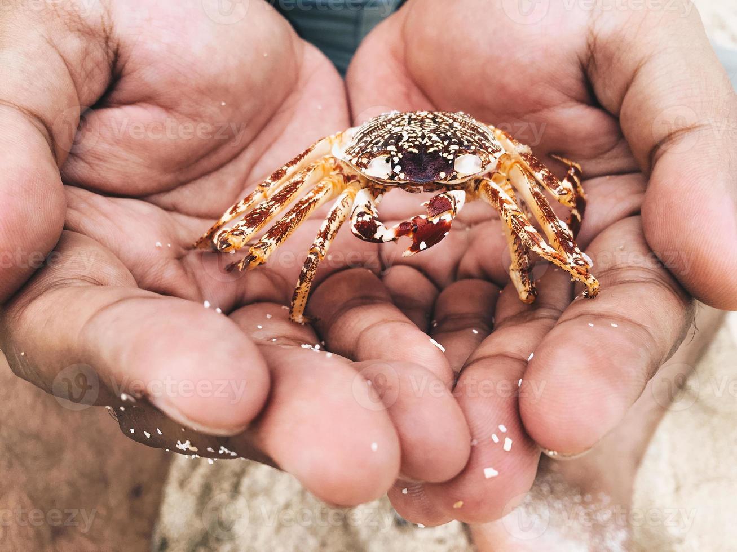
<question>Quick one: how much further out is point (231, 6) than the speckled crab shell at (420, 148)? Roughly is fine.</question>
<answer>Relative to the camera, point (231, 6) is deeper than the speckled crab shell at (420, 148) by 4 cm.</answer>
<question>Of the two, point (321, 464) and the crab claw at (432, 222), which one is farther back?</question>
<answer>Checking point (321, 464) against the crab claw at (432, 222), the farther from the camera turns out to be the crab claw at (432, 222).</answer>
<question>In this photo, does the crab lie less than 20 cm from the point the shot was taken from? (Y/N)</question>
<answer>Y</answer>
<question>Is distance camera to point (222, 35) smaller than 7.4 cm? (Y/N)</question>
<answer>N</answer>
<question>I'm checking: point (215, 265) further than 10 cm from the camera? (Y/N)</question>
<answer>Y</answer>
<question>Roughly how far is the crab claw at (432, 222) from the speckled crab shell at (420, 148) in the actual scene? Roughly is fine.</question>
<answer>Straight-line distance, the crab claw at (432, 222) to the speckled crab shell at (420, 148): 2 cm.</answer>
